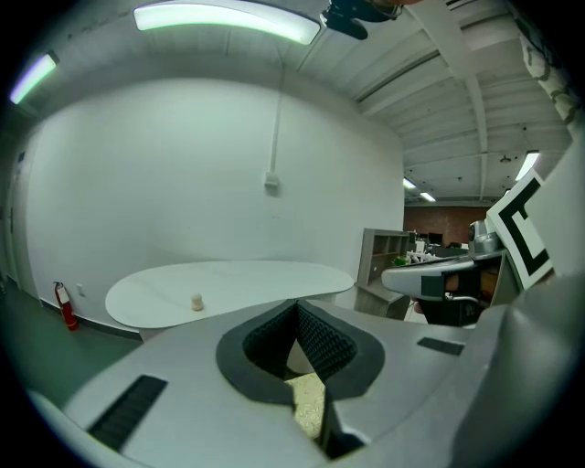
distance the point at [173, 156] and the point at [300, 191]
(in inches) roughly 36.0 inches
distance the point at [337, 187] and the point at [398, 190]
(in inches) roughly 45.9 inches
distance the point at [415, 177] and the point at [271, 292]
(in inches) roughly 176.1 inches
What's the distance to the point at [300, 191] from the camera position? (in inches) roughly 40.0 inches
